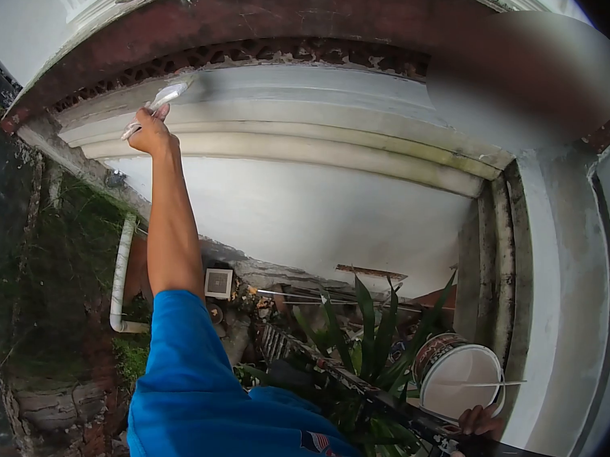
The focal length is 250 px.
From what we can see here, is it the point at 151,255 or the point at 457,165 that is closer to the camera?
the point at 151,255

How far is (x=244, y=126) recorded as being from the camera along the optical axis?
0.607 m

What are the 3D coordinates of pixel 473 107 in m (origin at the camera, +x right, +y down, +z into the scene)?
(0.386, -0.274, 0.409)

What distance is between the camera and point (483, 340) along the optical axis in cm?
45.0

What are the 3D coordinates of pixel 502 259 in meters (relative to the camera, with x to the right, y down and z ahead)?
(0.473, 0.065, 0.443)

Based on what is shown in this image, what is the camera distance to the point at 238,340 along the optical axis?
2.684 m

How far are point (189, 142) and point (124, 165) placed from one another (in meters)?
0.620

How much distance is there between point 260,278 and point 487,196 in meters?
2.442

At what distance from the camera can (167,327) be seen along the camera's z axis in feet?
0.751

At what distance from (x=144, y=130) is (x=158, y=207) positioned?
148 millimetres

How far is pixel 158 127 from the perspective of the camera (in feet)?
1.102

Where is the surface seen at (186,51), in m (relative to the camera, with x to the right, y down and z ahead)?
(-0.257, -0.416, 0.412)

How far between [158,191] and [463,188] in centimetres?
77.1

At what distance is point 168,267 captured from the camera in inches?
12.09

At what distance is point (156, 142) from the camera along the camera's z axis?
1.104ft

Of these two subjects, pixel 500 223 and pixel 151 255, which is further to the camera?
pixel 500 223

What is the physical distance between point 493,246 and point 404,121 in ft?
1.355

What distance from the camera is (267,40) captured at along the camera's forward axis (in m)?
0.384

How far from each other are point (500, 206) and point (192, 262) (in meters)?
0.695

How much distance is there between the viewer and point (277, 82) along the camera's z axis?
467mm

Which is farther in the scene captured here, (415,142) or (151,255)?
(415,142)
